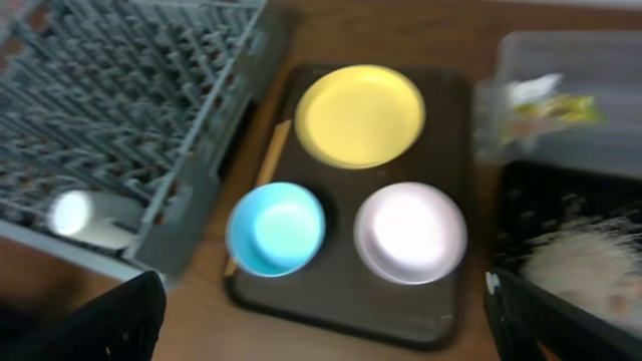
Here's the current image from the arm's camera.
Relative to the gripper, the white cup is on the left.
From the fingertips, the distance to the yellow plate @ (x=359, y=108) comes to 17.5 inches.
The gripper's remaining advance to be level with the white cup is 10.3 inches.
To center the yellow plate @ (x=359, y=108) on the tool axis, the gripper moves 2.4 inches right and 1.6 inches down.
